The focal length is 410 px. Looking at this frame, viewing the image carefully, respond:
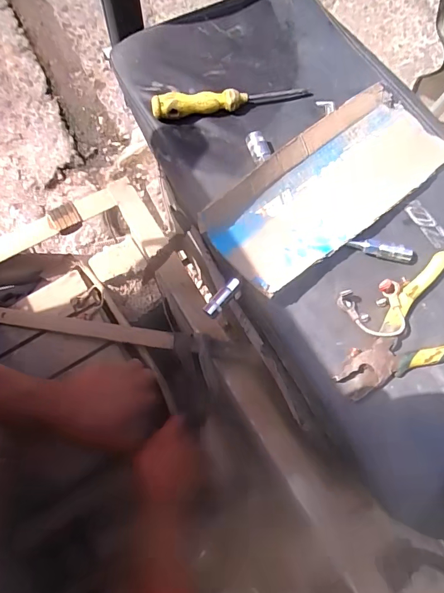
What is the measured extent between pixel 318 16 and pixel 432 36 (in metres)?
1.222

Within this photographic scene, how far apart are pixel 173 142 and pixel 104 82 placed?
3.882ft

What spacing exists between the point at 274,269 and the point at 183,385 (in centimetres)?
27.9

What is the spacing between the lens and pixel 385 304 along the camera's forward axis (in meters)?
0.447

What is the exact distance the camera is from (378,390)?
412mm

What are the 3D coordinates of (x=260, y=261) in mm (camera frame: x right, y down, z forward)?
(42, -38, 443)

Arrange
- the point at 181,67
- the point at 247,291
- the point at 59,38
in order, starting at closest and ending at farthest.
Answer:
the point at 247,291, the point at 181,67, the point at 59,38

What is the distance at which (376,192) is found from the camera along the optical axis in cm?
48.0

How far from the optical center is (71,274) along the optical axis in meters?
0.722

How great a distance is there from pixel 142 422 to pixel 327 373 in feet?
0.878

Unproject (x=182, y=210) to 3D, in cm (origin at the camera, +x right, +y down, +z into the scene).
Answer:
(-5.5, -12.1, 58.2)

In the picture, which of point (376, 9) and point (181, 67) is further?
point (376, 9)

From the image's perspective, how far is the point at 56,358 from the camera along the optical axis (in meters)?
0.678

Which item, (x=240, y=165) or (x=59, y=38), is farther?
(x=59, y=38)

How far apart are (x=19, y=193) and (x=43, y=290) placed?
776 mm

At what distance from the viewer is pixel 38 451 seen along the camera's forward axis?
0.633 metres

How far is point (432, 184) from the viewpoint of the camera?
497mm

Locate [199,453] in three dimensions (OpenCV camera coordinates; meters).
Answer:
(-0.035, 0.241, 0.635)

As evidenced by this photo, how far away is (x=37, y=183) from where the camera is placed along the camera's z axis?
133.7 centimetres

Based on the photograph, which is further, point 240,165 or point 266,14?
point 266,14

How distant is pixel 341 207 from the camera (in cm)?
47.0

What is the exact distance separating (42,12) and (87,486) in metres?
1.960

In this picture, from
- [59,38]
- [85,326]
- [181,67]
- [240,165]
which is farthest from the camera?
[59,38]
